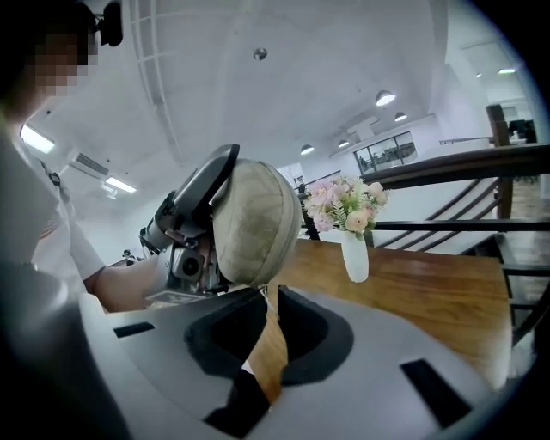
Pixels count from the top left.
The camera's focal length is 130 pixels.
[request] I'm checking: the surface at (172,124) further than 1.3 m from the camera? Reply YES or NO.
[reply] YES.
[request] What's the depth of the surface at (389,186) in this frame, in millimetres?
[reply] Approximately 372 mm.
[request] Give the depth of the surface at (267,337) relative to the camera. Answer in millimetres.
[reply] Maybe 307 mm.
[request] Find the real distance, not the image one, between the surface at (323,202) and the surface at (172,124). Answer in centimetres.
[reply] Around 353.7 cm, point to point.
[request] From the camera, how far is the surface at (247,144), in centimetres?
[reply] Its depth is about 381.4 cm.
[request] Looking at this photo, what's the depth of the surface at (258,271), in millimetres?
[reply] The camera is 98 mm from the surface at (258,271).
